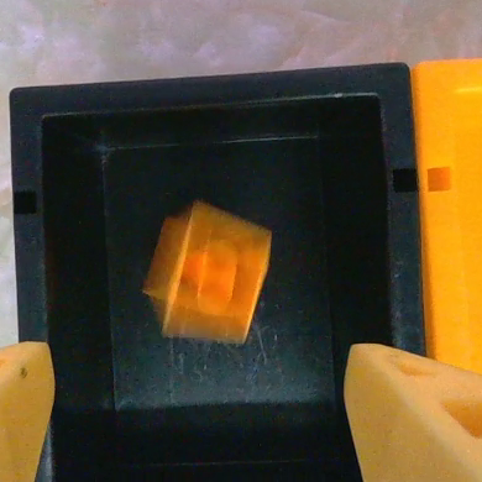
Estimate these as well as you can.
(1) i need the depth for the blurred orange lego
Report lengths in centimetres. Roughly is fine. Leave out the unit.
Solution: 18
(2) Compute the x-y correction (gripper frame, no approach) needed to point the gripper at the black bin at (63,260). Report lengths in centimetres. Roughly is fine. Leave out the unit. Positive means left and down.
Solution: (5, 3)
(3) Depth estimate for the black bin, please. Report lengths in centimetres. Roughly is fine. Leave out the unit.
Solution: 16
